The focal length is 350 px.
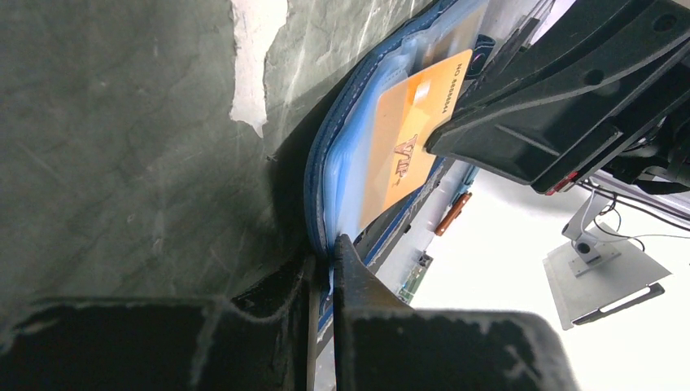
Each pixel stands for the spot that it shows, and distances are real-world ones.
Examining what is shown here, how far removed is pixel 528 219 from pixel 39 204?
3.622 feet

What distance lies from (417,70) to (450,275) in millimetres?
782

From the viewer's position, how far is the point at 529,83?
173 millimetres

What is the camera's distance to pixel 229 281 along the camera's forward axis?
11.0 centimetres

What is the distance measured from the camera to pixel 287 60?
0.083 metres

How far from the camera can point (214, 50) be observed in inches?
2.52

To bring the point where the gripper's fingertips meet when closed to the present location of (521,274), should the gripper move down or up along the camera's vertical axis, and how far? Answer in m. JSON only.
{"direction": "down", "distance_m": 0.171}

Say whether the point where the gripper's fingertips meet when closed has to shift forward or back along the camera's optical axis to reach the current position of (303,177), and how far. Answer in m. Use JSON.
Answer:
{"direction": "back", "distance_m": 0.030}

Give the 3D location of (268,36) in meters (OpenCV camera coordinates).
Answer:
(-0.016, -0.034, 0.074)

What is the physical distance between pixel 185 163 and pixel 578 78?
17.6 centimetres

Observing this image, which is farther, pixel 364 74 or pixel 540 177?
pixel 540 177

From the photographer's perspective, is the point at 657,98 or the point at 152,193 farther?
the point at 657,98

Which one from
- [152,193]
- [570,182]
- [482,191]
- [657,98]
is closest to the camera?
[152,193]

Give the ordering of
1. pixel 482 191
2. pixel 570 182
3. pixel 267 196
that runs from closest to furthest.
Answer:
pixel 267 196, pixel 570 182, pixel 482 191

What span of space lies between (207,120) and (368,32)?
0.204ft

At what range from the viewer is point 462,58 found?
0.148 metres

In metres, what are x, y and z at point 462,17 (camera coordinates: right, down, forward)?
(0.050, -0.076, 0.146)

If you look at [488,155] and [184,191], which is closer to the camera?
[184,191]

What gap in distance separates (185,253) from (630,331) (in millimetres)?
979

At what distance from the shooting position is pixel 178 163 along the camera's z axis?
0.228 feet

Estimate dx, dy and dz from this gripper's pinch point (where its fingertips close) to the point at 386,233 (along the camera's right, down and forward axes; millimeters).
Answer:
(41, 11, 134)

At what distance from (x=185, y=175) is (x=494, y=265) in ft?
3.007

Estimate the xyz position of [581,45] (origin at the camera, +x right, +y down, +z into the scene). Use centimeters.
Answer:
(11.5, -7.4, 16.9)

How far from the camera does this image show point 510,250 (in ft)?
2.991

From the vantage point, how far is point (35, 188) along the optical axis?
0.050 m

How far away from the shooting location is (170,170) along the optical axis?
69mm

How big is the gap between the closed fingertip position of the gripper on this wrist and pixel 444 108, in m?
0.080
